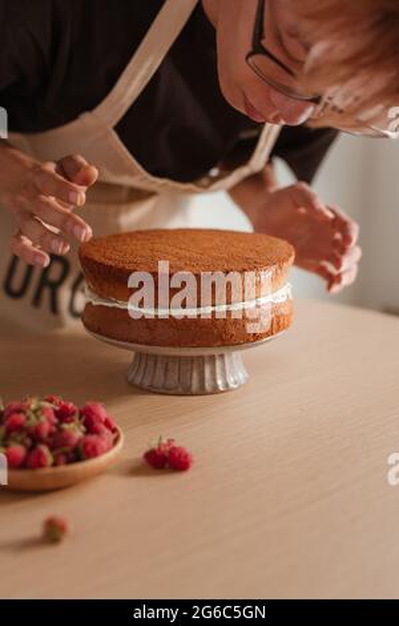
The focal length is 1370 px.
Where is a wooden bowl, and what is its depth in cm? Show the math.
Location: (64, 472)
Opposite edges: (8, 488), (119, 454)
Apparent span = √((119 - 8)² + (488 - 454)²) = 116 px
Real span ≈ 8.7 cm
Distance from the camera = focal length × real span / apparent span = 1370 × 8.7 / 116 = 102.7 cm
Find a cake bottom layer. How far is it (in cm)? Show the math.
Location: (189, 328)
Opposite edges: (88, 328), (290, 322)
Apparent span = √((290 - 88)² + (328 - 322)²) = 202 px
Real span ≈ 17.7 cm
Distance from the camera = focal length × real span / apparent span = 1370 × 17.7 / 202 = 120.0 cm
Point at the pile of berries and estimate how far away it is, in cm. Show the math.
Location: (169, 456)
Opposite edges: (145, 453), (192, 460)
Apparent span = √((192 - 145)² + (460 - 453)²) = 48 px
Real span ≈ 3.7 cm
Distance from the camera = focal length × real span / apparent span = 1370 × 3.7 / 48 = 105.6 cm
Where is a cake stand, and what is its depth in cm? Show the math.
Location: (185, 368)
Opposite edges: (88, 332), (245, 369)
Apparent span = √((245 - 88)² + (369 - 332)²) = 161 px
Real span ≈ 14.6 cm
Distance from the camera = focal length × real span / apparent span = 1370 × 14.6 / 161 = 124.2 cm
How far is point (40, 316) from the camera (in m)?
1.543
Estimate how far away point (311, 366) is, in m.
1.327
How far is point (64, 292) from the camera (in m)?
1.538
